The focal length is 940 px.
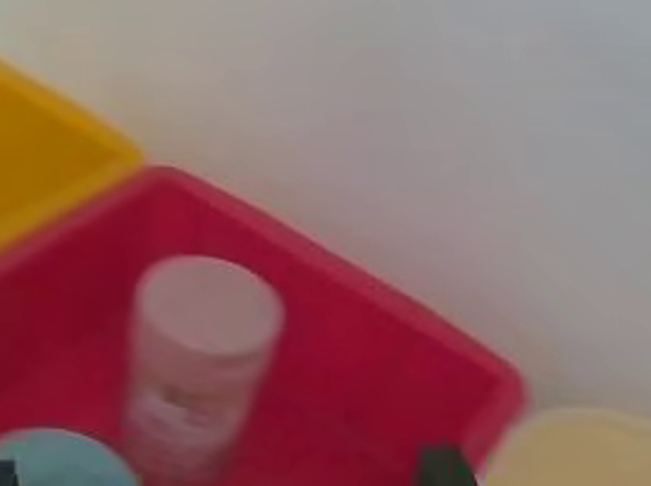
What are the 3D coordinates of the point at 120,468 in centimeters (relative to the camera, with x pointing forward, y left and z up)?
(24.6, 5.5, -6.1)

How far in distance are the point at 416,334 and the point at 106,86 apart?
22.2cm

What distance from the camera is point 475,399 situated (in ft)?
1.16

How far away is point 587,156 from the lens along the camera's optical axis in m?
0.39

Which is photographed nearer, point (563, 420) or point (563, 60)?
point (563, 420)

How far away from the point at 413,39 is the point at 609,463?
182 millimetres

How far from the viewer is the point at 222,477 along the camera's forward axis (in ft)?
1.17

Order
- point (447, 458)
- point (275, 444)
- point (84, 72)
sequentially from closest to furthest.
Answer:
1. point (447, 458)
2. point (275, 444)
3. point (84, 72)

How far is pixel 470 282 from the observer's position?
42.8 cm

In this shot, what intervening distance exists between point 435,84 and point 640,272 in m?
0.11

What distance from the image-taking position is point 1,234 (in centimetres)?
32.5

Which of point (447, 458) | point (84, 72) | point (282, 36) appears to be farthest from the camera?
point (84, 72)

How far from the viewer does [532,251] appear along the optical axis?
413 mm

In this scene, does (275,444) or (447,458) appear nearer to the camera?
(447,458)

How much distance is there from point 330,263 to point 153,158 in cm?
14.9

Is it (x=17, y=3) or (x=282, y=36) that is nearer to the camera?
(x=282, y=36)

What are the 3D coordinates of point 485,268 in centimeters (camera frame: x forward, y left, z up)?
(42.4, -6.8, -1.1)

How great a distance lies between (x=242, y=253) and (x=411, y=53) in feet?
0.36

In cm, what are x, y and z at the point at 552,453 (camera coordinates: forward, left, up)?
(34.2, -7.9, -7.5)

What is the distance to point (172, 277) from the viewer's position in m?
0.32

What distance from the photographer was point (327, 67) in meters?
0.42

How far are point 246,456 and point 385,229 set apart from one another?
0.418ft

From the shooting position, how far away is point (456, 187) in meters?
0.42
